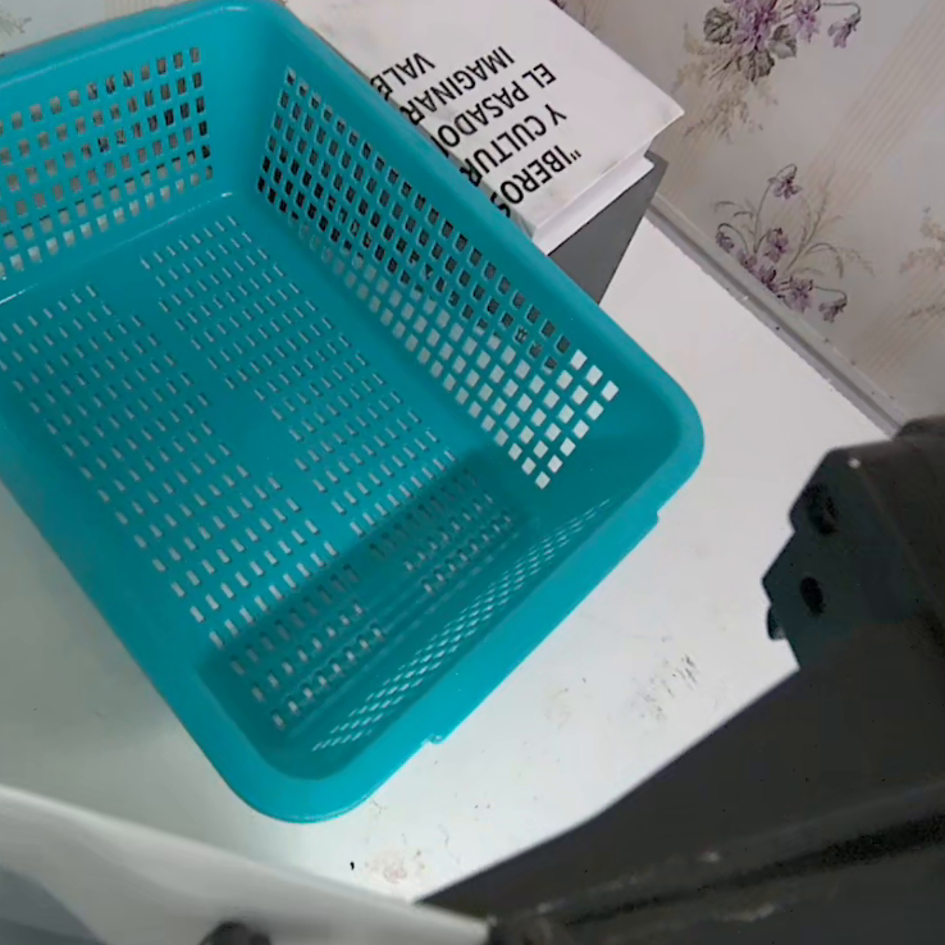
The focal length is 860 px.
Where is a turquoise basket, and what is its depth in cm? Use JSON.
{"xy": [329, 434], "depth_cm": 47.2}
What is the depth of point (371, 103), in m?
0.454
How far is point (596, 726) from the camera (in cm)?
42.7
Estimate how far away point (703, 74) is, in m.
0.646
